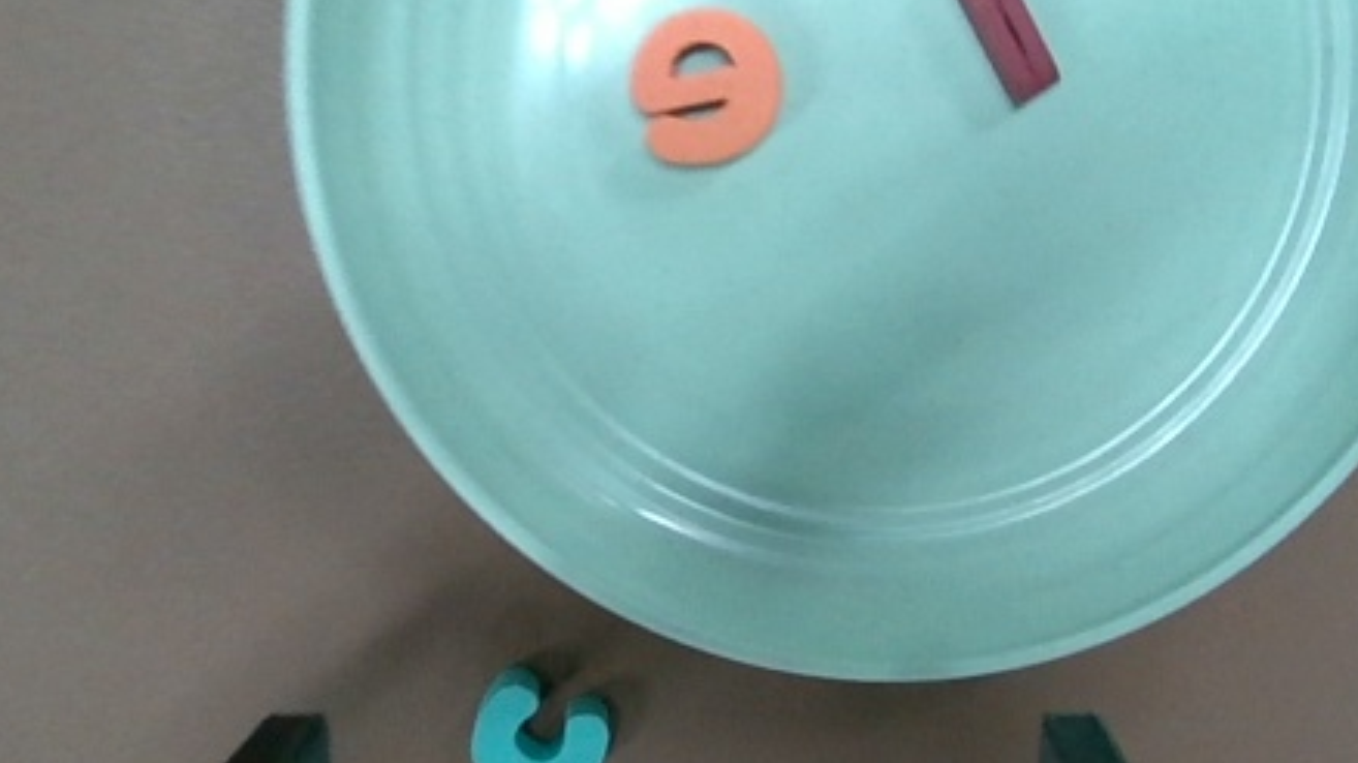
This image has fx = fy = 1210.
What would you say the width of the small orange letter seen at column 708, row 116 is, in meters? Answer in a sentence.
The small orange letter seen at column 708, row 116 is roughly 0.025 meters across.
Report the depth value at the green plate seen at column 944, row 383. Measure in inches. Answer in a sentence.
The green plate seen at column 944, row 383 is at a depth of 8.6 inches.
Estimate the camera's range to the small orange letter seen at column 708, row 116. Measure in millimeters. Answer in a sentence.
The distance between the lens and the small orange letter seen at column 708, row 116 is 206 millimeters.
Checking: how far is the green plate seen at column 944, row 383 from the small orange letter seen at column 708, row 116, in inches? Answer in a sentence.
The green plate seen at column 944, row 383 and the small orange letter seen at column 708, row 116 are 2.5 inches apart.
